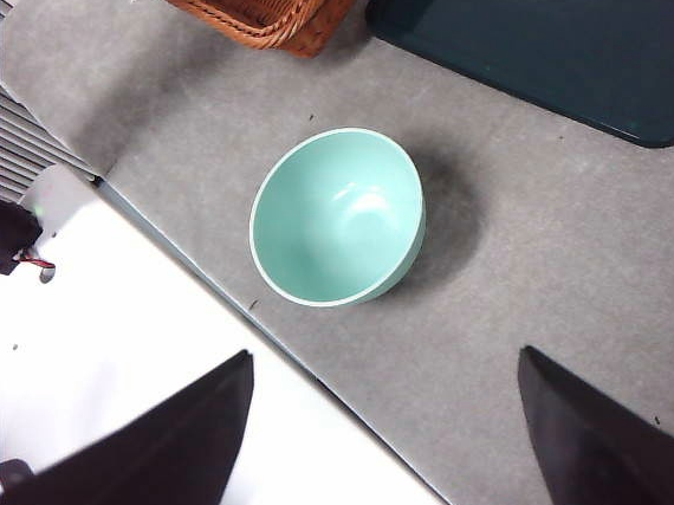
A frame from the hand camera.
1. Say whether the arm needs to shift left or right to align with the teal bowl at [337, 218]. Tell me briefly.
Easy: left.
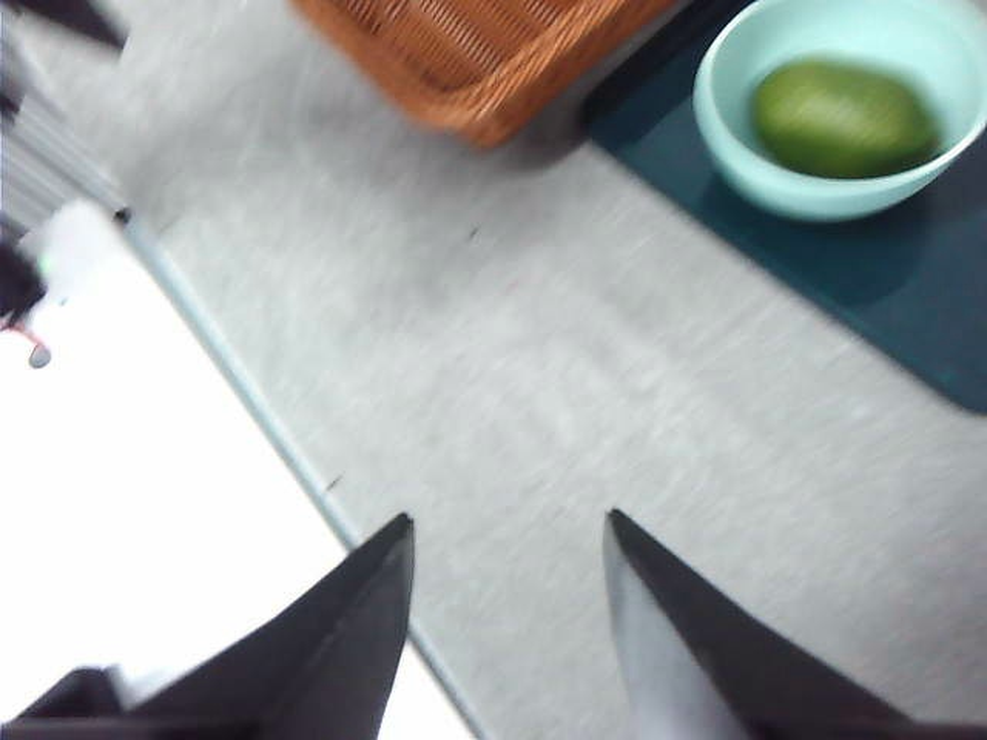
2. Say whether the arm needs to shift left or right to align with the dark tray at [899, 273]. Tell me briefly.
Easy: right.
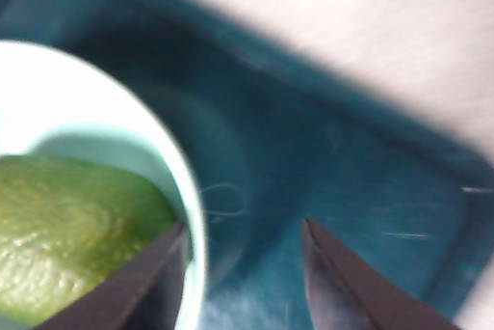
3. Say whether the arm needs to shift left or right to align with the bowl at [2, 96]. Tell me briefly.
Easy: left.
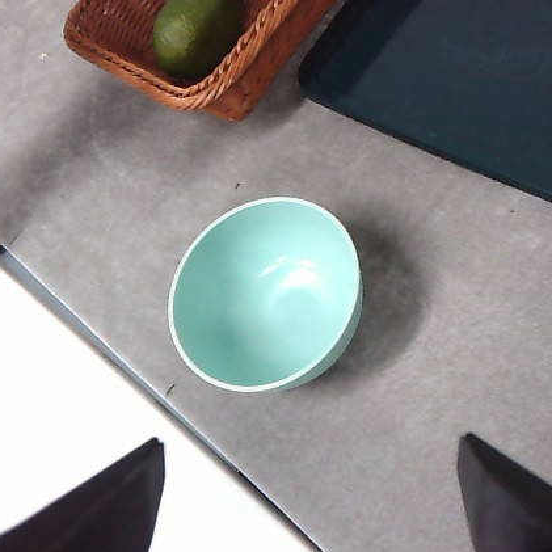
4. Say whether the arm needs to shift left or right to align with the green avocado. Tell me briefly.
Easy: left.
